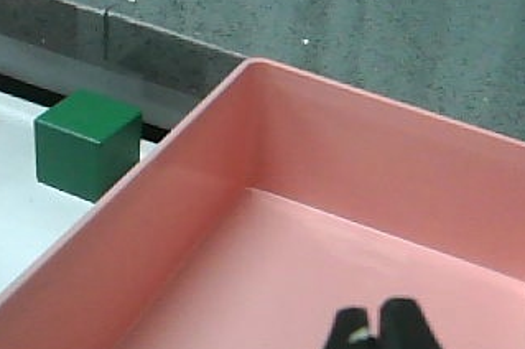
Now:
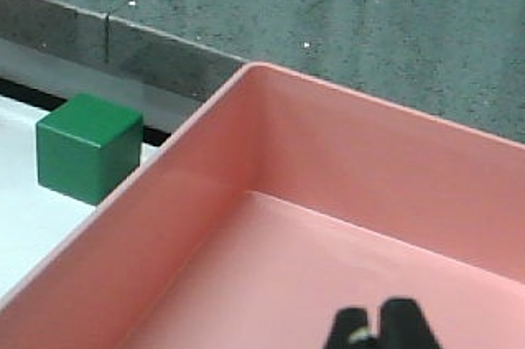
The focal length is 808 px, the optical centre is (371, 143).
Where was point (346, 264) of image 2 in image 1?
[346, 261]
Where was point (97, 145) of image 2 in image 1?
[96, 142]
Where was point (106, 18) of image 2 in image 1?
[105, 14]
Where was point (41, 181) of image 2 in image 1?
[40, 178]
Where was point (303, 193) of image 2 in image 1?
[303, 190]
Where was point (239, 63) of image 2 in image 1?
[238, 59]
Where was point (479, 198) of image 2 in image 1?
[479, 195]
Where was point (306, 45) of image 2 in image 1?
[306, 41]
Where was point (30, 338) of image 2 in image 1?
[28, 335]
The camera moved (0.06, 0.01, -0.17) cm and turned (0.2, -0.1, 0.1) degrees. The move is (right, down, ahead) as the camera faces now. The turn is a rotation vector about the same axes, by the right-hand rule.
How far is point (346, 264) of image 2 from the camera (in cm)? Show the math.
Same point in image 1: (346, 261)
Lens distortion: small
With the camera's turn undone = (346, 261) rotated by (-0.2, 0.1, -0.1) degrees = (348, 264)
Disparity in x = 348 - 346 = 2 px, too small to triangulate
Estimated depth ≈ 53.4 cm
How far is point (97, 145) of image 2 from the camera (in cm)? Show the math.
Same point in image 1: (96, 142)
Lens distortion: small
With the camera's turn undone = (96, 142) rotated by (-0.2, 0.1, -0.1) degrees = (98, 145)
Disparity in x = 98 - 97 = 1 px, too small to triangulate
Estimated depth ≈ 51.6 cm
